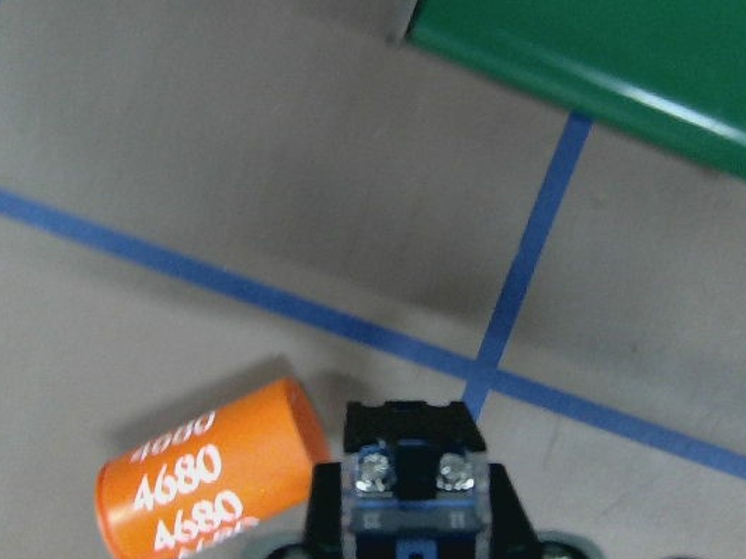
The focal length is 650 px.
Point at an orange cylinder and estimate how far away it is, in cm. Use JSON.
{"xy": [235, 465], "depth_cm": 23.0}
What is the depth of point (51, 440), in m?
0.275
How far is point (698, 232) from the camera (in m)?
0.271
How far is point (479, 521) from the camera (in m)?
0.123
